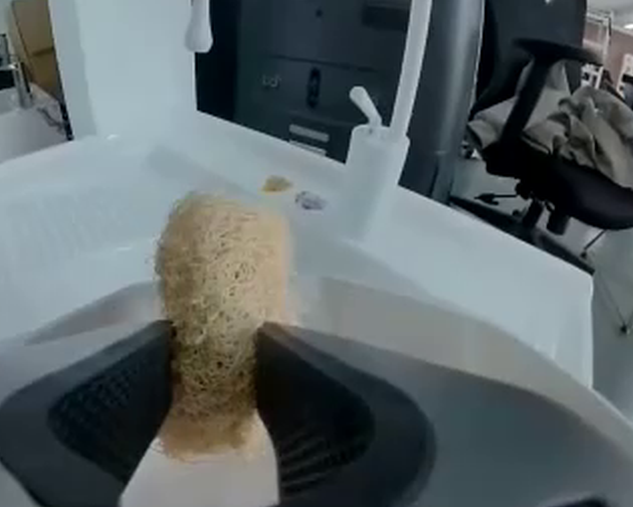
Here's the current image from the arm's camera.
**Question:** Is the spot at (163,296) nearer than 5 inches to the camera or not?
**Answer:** yep

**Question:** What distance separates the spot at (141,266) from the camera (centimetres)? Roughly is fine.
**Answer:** 32 centimetres

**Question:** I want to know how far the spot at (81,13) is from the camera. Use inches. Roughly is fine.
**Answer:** 11 inches

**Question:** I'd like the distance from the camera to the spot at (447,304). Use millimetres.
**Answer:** 283 millimetres

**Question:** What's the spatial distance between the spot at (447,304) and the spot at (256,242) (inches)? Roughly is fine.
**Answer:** 9 inches

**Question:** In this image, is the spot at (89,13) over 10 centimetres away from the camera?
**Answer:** yep

